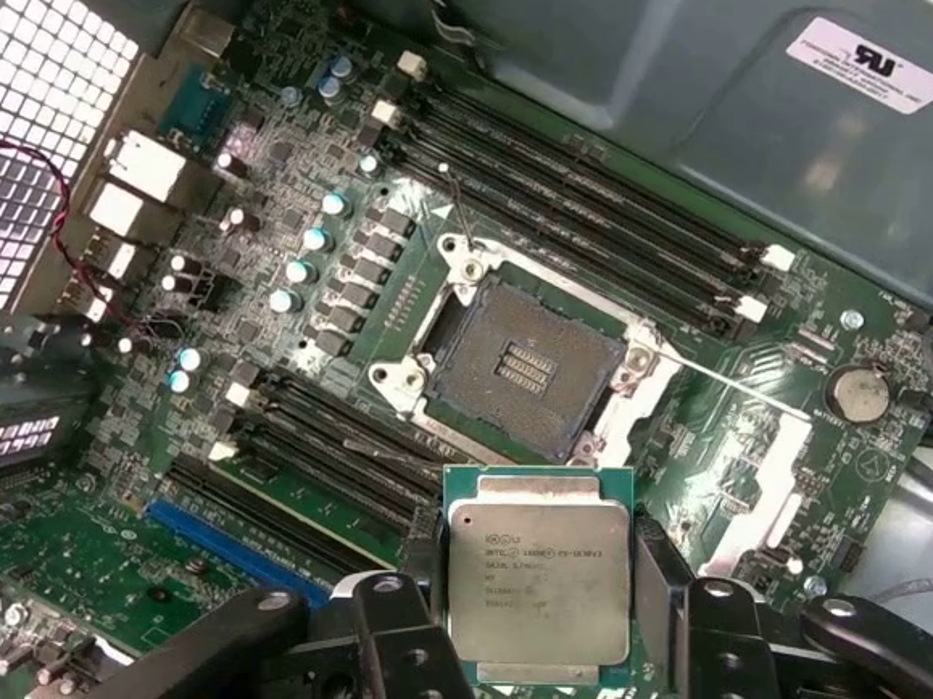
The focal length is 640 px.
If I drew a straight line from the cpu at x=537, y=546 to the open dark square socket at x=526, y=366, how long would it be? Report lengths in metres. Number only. 0.099
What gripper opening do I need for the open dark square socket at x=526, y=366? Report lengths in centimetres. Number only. 5.9
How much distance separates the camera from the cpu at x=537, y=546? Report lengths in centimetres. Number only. 15.0
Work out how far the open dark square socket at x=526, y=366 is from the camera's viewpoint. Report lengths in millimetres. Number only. 242
